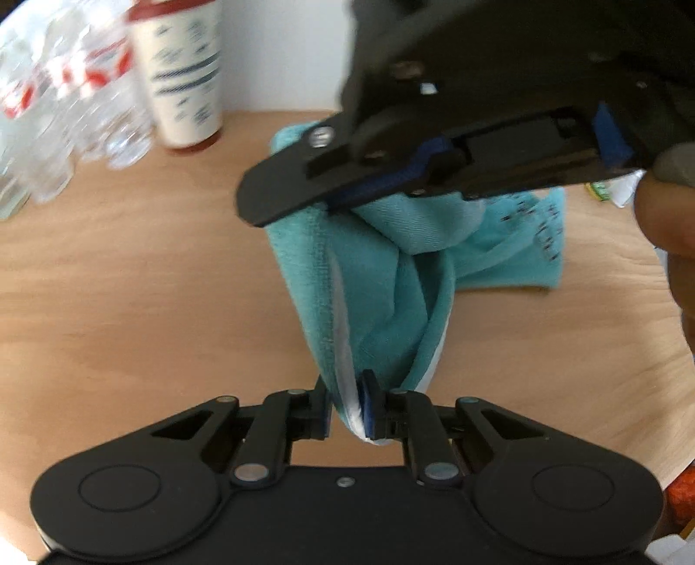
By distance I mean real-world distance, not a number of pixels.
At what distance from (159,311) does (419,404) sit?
207mm

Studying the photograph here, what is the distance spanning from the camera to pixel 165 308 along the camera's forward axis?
21.6 cm

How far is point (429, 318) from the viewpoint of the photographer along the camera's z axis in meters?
0.23

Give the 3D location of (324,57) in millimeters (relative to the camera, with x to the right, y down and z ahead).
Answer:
(-29, -268, 295)

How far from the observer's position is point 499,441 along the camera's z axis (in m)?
0.07

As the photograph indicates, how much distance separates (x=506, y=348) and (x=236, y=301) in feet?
0.69

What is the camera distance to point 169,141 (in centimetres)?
28.0

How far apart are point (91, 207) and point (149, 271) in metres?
0.13

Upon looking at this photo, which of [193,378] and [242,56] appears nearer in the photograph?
[193,378]

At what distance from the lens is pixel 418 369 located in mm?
206

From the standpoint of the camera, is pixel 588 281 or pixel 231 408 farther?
pixel 588 281

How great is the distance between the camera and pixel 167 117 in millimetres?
255

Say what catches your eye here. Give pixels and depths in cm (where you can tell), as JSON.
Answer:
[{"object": "red lid", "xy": [163, 8]}, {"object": "wooden table", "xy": [130, 296], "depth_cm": 21.6}, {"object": "teal towel", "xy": [382, 296]}]

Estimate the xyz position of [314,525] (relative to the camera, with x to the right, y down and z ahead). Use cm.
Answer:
(-0.6, 3.9, 4.4)

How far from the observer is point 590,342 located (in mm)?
250

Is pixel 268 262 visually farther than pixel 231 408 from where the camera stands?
Yes

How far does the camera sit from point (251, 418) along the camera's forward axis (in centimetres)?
8.6

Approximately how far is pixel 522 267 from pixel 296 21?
344 mm
